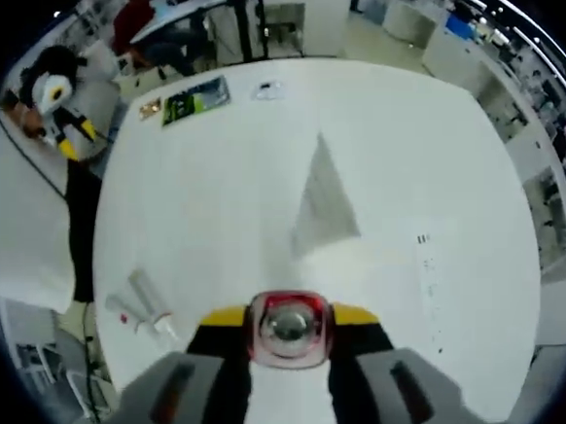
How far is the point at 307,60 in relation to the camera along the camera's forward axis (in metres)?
0.410

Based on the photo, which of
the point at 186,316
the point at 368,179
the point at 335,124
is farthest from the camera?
the point at 335,124

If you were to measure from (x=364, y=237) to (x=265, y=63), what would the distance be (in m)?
0.457

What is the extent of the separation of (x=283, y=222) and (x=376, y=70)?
48.4cm

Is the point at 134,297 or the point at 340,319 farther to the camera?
the point at 134,297

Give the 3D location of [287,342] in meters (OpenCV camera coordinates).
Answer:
(0.002, 0.060, 0.080)

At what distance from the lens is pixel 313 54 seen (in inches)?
60.30

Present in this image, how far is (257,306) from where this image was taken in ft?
0.311

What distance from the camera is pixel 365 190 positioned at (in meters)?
0.291

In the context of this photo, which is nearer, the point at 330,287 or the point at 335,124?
the point at 330,287

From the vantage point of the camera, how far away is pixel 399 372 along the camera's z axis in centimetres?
4.4

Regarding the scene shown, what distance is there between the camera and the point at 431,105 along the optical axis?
36.8 cm

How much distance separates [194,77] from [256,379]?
25.01 inches

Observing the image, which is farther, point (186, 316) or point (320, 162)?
point (186, 316)

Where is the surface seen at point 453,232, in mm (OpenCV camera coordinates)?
(299, 35, 263)

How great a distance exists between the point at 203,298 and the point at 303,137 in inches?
11.50

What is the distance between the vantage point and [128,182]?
0.310 m

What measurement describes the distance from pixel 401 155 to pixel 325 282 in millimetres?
259

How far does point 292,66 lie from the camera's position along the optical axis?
0.400 meters

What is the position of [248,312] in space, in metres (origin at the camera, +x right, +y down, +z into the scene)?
(-0.018, 0.052, 0.095)

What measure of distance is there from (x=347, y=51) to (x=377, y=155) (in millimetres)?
2212

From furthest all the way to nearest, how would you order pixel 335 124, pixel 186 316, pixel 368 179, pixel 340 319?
1. pixel 335 124
2. pixel 368 179
3. pixel 186 316
4. pixel 340 319

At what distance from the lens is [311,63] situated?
406 mm
